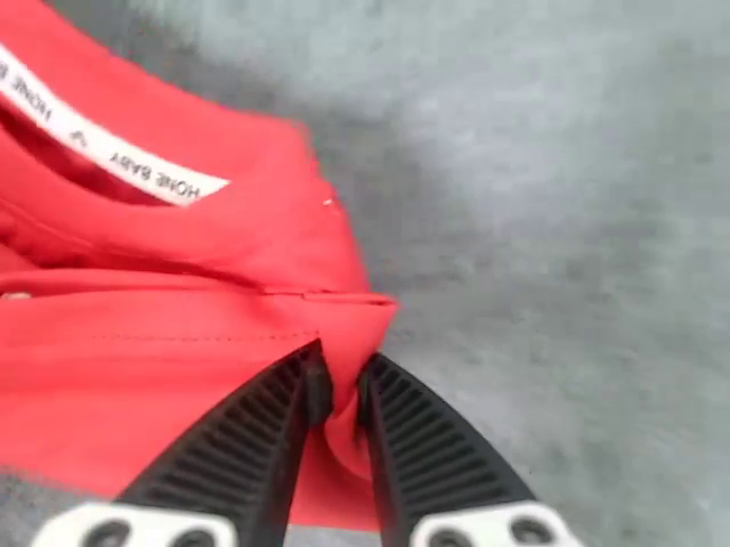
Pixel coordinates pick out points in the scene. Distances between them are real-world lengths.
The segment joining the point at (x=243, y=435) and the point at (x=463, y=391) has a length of 12.4 cm.
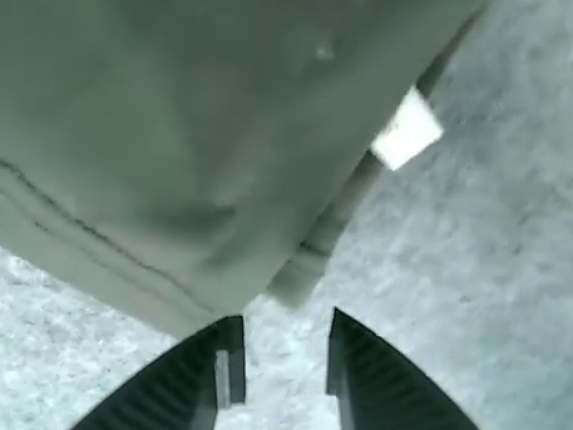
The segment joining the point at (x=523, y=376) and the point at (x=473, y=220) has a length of 8.2 cm.
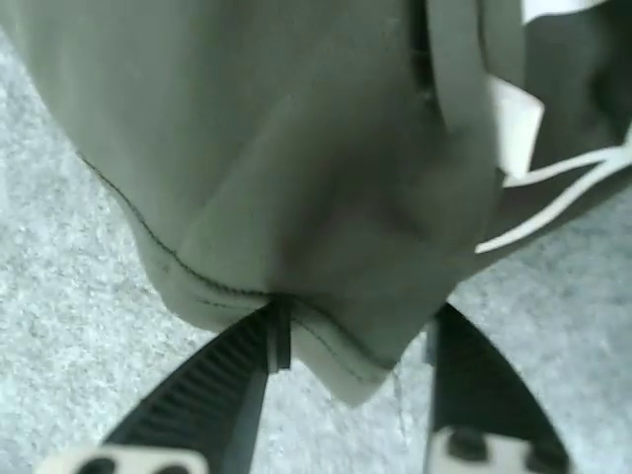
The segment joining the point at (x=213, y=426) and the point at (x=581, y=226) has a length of 10.7 cm.
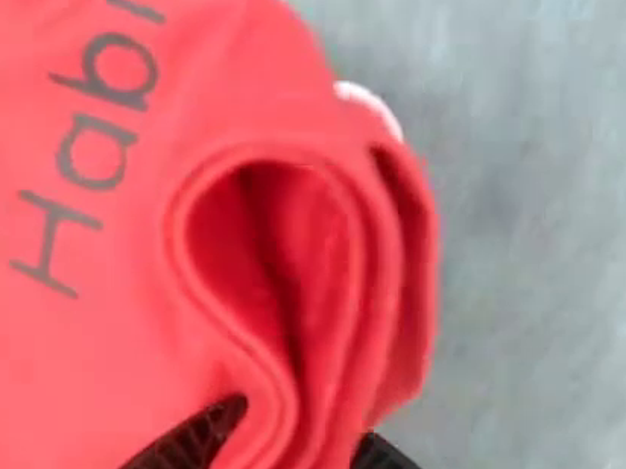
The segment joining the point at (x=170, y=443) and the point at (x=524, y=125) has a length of 13.9 cm.
